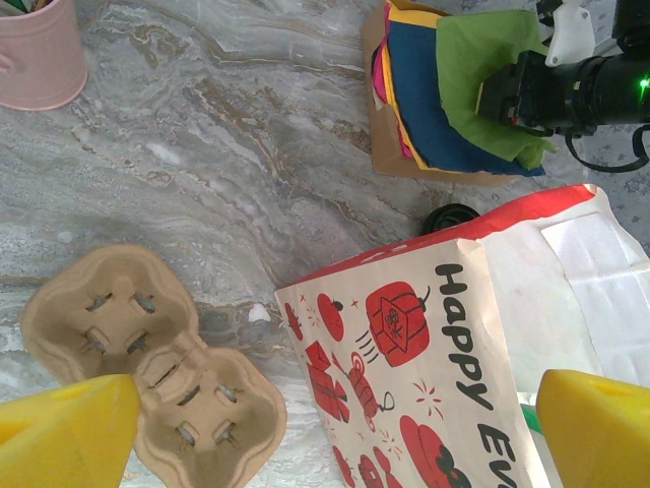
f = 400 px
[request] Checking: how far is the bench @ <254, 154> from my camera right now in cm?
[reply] roughly 42.3 cm
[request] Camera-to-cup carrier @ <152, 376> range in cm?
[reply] roughly 29.5 cm
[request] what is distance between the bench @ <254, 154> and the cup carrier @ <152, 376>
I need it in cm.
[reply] roughly 23.9 cm
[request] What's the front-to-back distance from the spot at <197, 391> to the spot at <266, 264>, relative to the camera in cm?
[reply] roughly 5.8 cm
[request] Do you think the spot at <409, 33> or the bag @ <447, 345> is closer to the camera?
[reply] the bag @ <447, 345>
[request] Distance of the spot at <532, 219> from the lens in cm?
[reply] roughly 19.6 cm
